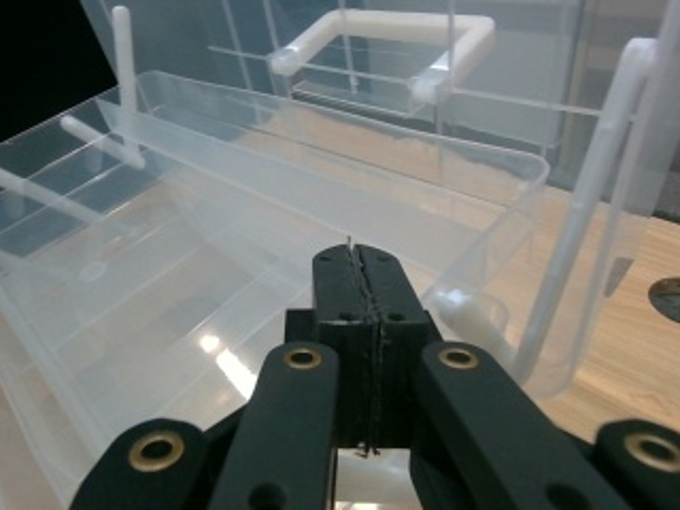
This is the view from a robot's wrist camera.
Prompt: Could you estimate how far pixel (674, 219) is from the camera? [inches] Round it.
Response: ~49 in.

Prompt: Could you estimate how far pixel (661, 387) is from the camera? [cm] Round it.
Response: ~30 cm.

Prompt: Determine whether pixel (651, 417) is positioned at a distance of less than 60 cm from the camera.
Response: Yes.

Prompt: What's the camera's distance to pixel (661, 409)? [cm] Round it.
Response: ~29 cm.

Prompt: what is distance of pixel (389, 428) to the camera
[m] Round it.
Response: ~0.08 m.

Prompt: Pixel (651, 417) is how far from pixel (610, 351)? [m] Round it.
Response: ~0.05 m.

